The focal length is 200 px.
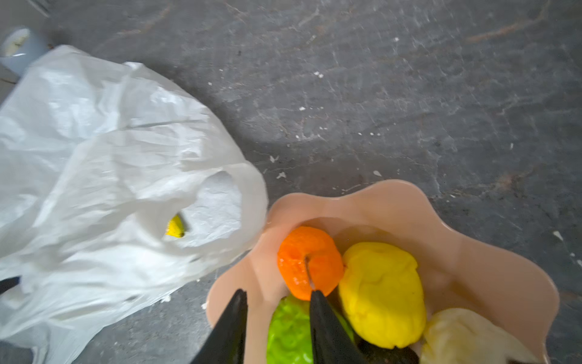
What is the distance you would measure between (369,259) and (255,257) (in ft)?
0.325

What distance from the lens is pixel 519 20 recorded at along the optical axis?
0.244 m

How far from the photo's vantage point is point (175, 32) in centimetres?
36.6

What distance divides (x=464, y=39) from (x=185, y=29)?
16.62 inches

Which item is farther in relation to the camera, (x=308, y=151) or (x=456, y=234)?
(x=308, y=151)

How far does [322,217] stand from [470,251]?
0.115 meters

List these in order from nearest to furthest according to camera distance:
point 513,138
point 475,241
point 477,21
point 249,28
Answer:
point 475,241 → point 513,138 → point 477,21 → point 249,28

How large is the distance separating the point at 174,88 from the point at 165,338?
0.941 ft

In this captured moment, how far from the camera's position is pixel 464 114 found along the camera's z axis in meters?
0.231

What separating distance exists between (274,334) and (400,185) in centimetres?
15.1

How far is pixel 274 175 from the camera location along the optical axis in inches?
10.24

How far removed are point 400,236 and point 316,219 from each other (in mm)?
75

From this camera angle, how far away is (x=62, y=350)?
26.1cm

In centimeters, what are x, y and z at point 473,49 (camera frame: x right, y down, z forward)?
(23.6, -15.0, 24.7)

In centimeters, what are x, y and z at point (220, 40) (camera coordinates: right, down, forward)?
(-9.6, -21.9, 33.8)

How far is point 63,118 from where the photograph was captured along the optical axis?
0.713 feet

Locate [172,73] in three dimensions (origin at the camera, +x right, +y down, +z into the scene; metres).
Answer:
(-0.178, -0.171, 0.342)

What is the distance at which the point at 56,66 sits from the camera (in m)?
0.216

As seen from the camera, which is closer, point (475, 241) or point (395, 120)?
point (475, 241)

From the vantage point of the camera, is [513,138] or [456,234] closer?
[456,234]

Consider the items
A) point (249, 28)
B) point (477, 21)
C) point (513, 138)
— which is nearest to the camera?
point (513, 138)

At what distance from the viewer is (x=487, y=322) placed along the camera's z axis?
0.133m

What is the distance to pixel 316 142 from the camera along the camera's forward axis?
10.19 inches
